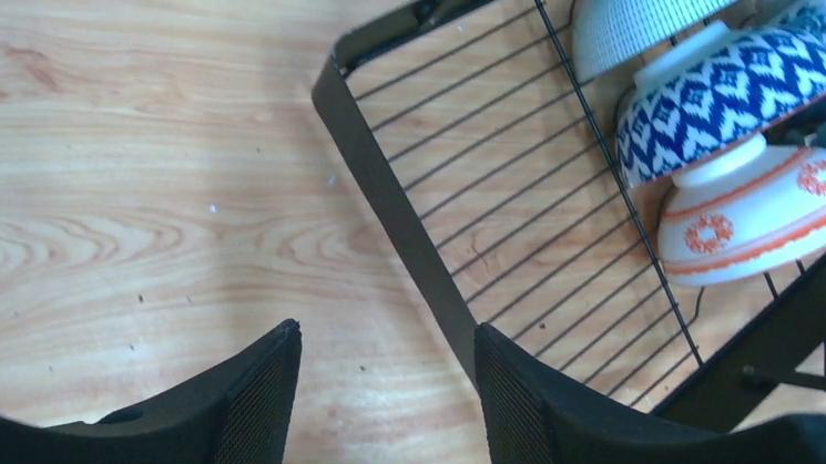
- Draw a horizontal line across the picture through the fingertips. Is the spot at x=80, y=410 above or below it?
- below
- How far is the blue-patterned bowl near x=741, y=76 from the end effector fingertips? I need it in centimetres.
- 22 cm
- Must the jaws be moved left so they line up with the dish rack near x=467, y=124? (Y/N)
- N
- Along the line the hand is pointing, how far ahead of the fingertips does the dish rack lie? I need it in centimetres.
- 17 cm
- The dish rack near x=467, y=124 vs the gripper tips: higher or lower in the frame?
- higher
